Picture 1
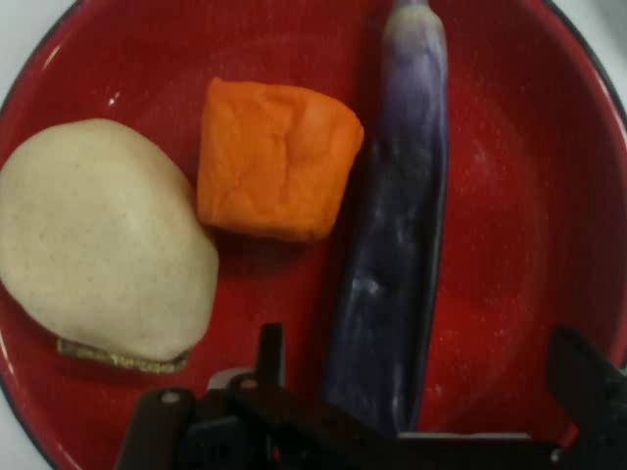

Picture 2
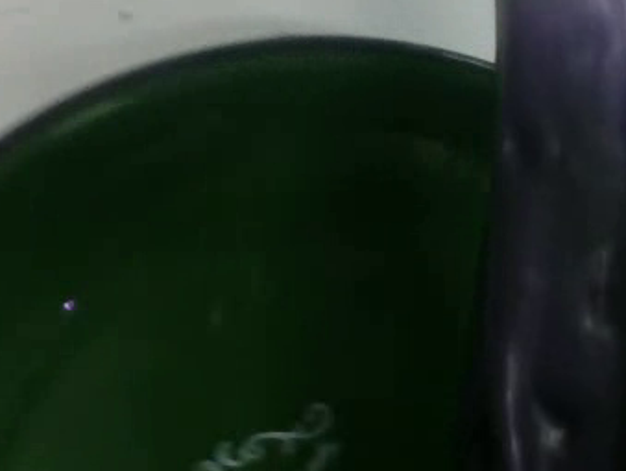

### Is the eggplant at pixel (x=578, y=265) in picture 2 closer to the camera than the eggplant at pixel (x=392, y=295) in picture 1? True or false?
true

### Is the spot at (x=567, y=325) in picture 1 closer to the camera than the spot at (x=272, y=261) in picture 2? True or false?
true

